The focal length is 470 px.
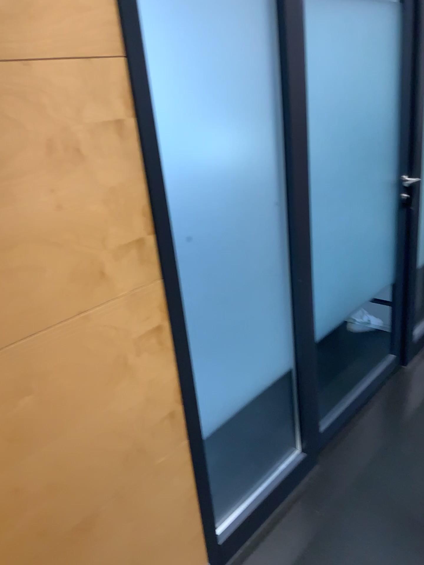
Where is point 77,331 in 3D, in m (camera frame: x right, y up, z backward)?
(-0.29, -0.12, -1.01)

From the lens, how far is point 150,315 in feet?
3.79

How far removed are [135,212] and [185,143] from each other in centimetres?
23

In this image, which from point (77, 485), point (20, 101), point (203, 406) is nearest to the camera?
point (20, 101)

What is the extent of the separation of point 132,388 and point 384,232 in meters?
1.50

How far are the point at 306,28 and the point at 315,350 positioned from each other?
1.15 meters

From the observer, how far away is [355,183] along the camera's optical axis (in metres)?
1.89

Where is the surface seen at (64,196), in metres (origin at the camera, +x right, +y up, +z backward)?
(-0.29, 0.16, -0.94)

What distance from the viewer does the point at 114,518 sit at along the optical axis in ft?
3.87

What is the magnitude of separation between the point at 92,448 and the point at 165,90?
840 millimetres

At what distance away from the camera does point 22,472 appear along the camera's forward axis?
3.19ft

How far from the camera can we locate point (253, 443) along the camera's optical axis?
2123mm

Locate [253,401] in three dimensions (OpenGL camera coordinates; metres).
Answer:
(0.20, -0.60, -2.23)

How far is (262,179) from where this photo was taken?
1418mm

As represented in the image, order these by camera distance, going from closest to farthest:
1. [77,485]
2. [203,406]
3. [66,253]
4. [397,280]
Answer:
[66,253]
[77,485]
[203,406]
[397,280]

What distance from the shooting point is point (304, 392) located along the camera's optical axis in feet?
5.91

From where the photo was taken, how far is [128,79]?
3.30 ft

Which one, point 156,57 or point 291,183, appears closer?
point 156,57

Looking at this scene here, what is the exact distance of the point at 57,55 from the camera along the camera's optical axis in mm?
877

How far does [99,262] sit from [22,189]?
228 mm

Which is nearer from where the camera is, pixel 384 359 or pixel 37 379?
pixel 37 379

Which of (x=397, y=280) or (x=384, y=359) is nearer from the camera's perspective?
(x=397, y=280)

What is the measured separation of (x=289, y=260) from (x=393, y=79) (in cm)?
100
